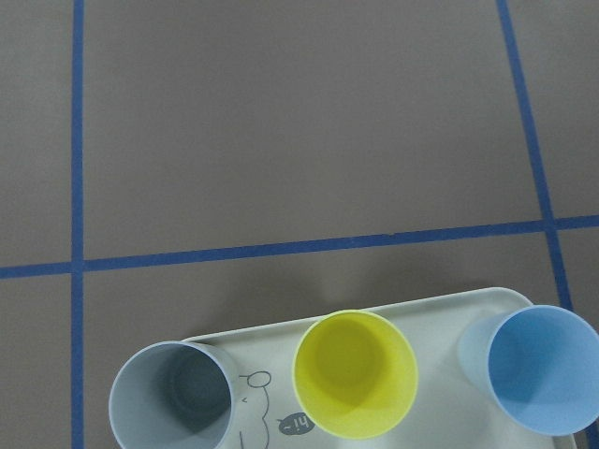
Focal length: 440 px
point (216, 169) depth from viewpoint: 38.0 centimeters.
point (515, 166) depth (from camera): 37.4 centimeters.
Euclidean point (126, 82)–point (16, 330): 23.4 centimeters.
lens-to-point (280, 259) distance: 36.4 centimeters.
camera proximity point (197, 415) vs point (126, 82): Point (197, 415).
